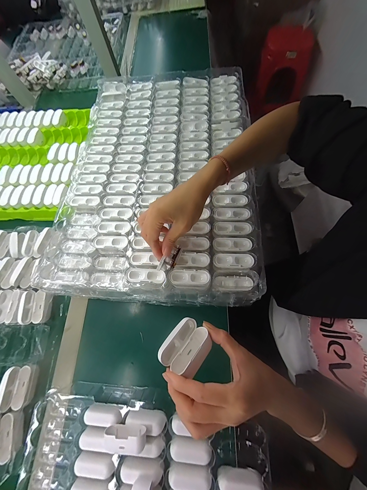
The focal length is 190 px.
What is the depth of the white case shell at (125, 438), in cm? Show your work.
Endpoints: (103, 439), (146, 439)
Real size ≈ 6.5 cm
Size in the image = 146 - 103 = 43 px
Distance from the camera = focal length * real size / size in the image = 190 * 6.5 / 43 = 28.7 cm
